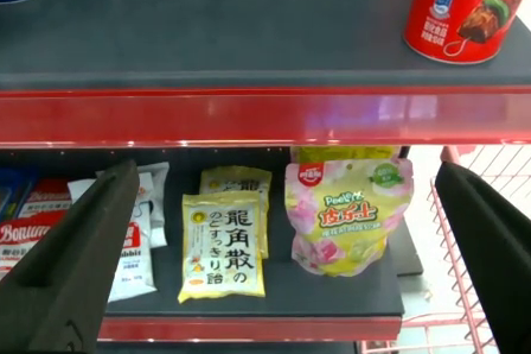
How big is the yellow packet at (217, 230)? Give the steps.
Physical size ~ 17.7 cm
Edge pixels: (215, 194), (221, 296)
Size in pixels = sqrt((221 - 215)**2 + (296 - 194)**2) = 102 px
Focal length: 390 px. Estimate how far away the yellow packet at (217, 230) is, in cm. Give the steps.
Depth = focal length * physical size / size in pixels = 390 * 17.7 / 102 = 67.7 cm
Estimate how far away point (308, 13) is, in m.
0.321
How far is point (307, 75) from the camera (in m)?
0.265
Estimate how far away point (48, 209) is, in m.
0.681
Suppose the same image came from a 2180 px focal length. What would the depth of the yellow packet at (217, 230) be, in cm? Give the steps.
Depth = focal length * physical size / size in pixels = 2180 * 17.7 / 102 = 378.3 cm
